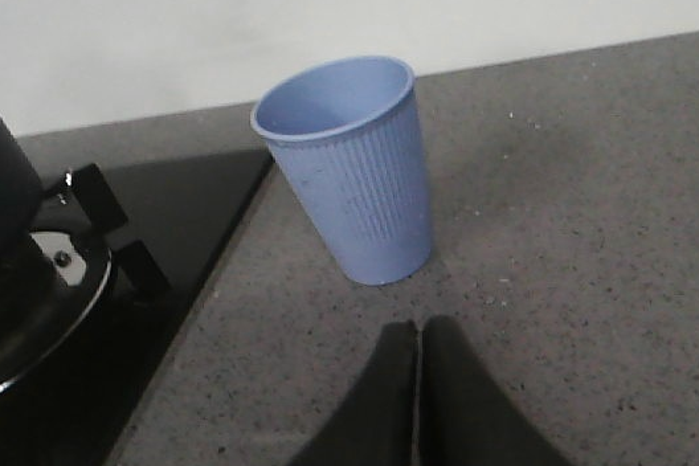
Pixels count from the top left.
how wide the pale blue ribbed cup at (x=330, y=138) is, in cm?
About 6.7 centimetres.
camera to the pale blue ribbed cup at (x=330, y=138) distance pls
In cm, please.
About 27.8 centimetres.
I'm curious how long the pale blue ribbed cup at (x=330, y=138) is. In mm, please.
About 117 millimetres.
